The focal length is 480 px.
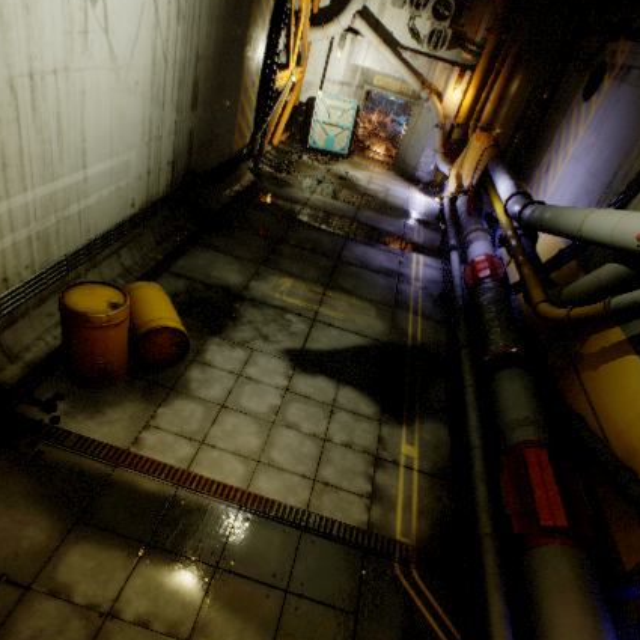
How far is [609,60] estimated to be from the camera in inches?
467

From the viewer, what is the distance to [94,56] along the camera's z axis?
6500 millimetres

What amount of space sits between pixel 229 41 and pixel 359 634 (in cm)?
1137

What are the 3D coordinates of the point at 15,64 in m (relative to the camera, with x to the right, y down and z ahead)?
(-3.20, -2.65, 5.24)

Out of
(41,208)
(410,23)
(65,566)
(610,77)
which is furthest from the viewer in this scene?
(410,23)

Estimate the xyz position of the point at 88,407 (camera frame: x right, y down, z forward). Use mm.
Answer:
(-2955, 1129, 5958)

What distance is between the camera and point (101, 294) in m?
6.06

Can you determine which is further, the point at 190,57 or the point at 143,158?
the point at 190,57

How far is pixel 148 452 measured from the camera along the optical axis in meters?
5.61

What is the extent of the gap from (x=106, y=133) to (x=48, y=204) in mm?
1543

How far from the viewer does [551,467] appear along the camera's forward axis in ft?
19.7

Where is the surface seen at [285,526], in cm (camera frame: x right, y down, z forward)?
(-40, 235, 525)

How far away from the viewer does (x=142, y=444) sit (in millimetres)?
5686

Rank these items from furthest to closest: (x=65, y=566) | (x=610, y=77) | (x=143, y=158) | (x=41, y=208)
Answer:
(x=610, y=77)
(x=143, y=158)
(x=41, y=208)
(x=65, y=566)

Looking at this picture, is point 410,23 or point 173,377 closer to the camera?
point 173,377

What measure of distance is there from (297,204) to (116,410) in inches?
378

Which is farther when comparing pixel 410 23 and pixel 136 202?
pixel 410 23

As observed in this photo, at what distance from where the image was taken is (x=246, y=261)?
10.5 metres

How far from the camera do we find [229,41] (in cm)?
1096

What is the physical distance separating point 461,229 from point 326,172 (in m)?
5.49

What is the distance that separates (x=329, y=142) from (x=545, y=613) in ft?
59.4

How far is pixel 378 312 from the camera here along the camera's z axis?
10.1m

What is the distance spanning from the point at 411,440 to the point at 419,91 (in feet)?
51.0
